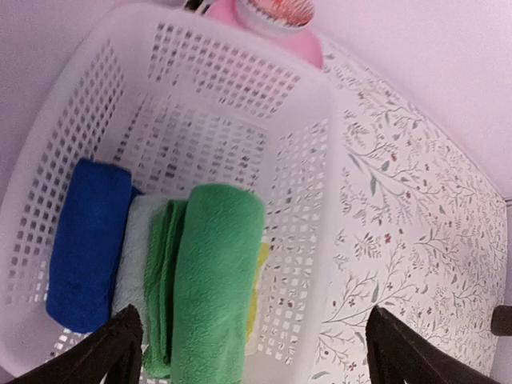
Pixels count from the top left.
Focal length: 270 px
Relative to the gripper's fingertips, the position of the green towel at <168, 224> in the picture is higher.
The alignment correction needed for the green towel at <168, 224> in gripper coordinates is 0.067 metres to the left and 0.026 metres down.
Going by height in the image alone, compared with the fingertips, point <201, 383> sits lower.
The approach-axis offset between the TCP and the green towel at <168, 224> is 0.109 metres.
